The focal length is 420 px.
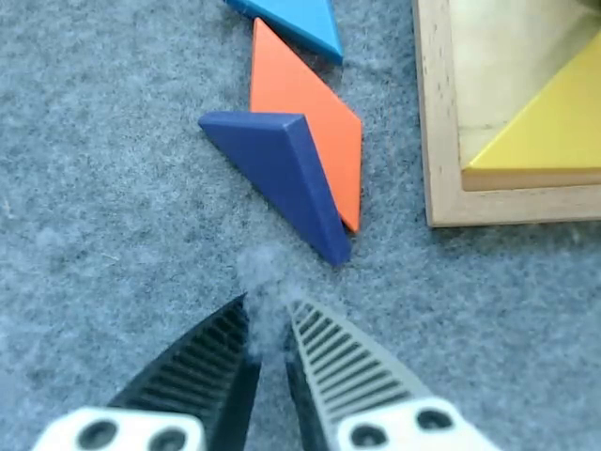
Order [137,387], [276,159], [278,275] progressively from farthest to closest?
[278,275]
[276,159]
[137,387]

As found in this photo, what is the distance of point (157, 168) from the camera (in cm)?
14.5

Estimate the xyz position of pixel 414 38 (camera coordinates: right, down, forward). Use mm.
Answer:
(38, -62, 141)

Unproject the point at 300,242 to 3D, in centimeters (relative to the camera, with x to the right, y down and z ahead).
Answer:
(0.0, 0.6, 13.9)

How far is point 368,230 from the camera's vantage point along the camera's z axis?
13.7cm

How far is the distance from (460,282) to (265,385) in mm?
69

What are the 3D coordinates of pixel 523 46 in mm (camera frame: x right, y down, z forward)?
(71, -56, 135)

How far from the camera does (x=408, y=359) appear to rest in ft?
0.433

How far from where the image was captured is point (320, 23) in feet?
0.442

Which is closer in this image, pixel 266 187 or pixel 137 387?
pixel 137 387

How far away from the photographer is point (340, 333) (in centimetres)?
10.4

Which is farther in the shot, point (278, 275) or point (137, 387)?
point (278, 275)

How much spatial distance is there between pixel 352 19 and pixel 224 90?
49 mm

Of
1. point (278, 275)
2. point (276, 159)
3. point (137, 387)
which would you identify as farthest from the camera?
point (278, 275)

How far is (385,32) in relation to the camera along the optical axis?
142mm

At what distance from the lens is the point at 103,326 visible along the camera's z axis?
0.142 meters

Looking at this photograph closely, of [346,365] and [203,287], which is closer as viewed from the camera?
[346,365]

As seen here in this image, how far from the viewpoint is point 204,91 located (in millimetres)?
146

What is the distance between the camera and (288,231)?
13.9 cm

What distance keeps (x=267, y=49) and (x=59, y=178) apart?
3.32 inches

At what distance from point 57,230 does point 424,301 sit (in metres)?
0.125

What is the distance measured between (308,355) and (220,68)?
3.98 inches

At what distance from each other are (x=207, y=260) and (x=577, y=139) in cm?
11.9
